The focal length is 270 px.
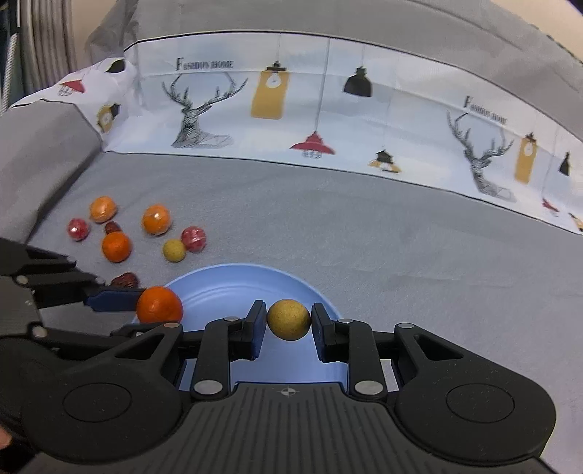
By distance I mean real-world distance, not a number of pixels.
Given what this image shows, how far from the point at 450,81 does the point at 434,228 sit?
1.096ft

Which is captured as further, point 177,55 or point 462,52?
point 177,55

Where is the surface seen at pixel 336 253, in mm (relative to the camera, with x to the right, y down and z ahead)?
(54, 11, 315)

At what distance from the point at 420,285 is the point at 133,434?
310 millimetres

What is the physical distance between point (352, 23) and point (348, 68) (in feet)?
0.338

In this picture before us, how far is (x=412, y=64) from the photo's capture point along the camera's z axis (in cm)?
41.0

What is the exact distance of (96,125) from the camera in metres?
0.400

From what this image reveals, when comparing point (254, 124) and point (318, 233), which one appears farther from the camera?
point (254, 124)

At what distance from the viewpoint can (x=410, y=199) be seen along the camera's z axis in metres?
0.399

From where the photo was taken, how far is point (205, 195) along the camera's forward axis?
0.374 meters

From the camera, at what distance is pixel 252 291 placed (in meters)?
0.263

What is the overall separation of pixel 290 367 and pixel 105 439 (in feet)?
0.657

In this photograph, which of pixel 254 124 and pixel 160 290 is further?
pixel 254 124

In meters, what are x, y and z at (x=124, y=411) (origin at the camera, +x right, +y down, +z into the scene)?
(-0.036, 0.036, 0.042)

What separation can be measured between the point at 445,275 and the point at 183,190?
38.0 cm

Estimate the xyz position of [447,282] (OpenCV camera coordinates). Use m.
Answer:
(0.192, 0.046, 0.291)

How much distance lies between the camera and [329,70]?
0.445m

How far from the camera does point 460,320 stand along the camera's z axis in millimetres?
255

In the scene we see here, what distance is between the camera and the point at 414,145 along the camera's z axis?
1.595 feet

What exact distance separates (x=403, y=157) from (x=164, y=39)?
57.2 cm

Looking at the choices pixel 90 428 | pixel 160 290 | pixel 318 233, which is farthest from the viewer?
pixel 318 233

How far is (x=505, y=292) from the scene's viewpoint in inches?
11.06

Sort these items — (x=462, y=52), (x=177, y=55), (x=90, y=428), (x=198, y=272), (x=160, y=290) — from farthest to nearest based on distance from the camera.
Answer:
(x=177, y=55) > (x=462, y=52) > (x=198, y=272) > (x=160, y=290) > (x=90, y=428)
